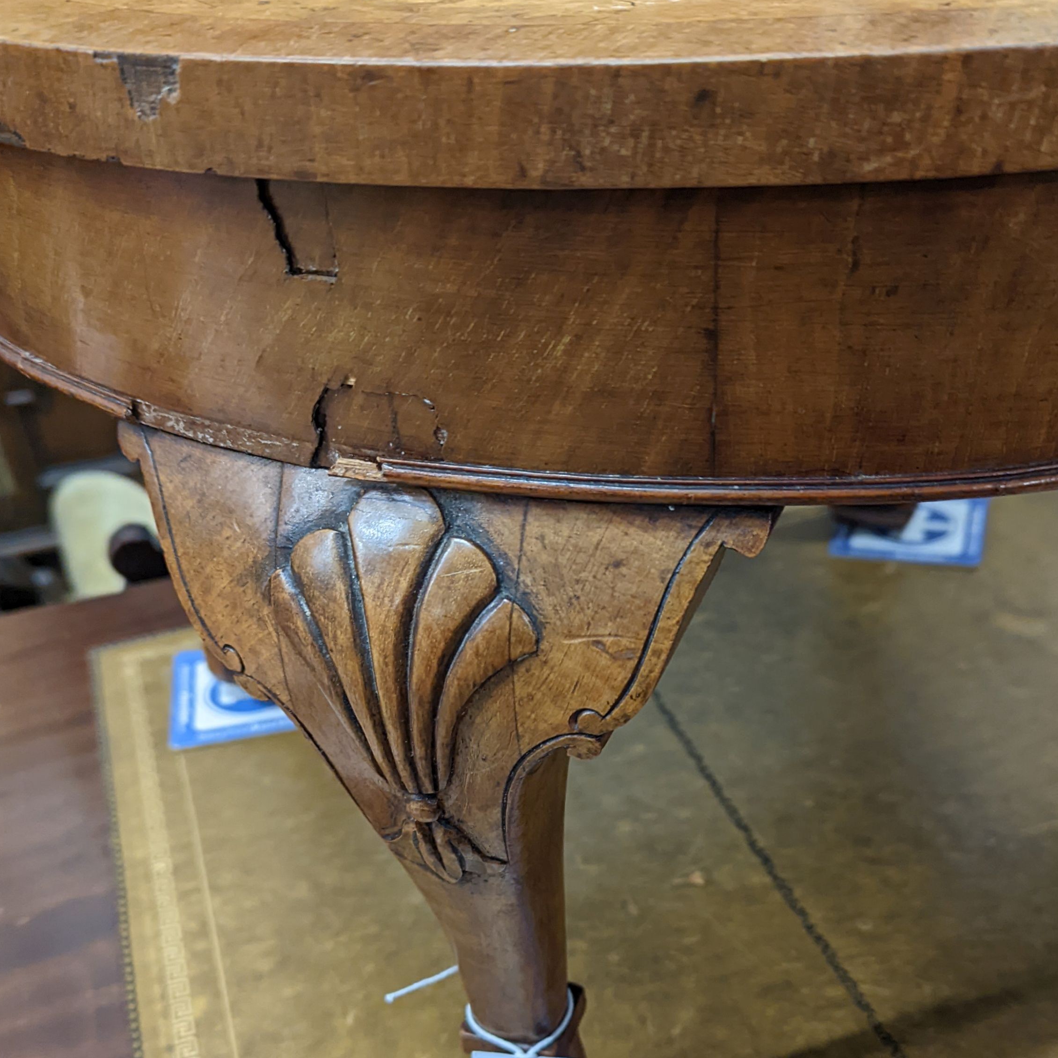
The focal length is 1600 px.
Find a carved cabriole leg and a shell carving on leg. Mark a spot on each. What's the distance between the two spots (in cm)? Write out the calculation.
Carved cabriole leg: pixel (449, 692), depth ≈ 46.1 cm
Shell carving on leg: pixel (404, 653), depth ≈ 45.6 cm
Gap across the image ≈ 1.7 cm
Depth gap = 46.1 − 45.6 = 0.5 cm
Distance = √(gap across the image² + depth gap²) = √(1.7² + 0.5²) = 1.8 cm
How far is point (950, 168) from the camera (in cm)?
36.8
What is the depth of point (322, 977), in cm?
79.2
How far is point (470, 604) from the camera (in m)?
0.448
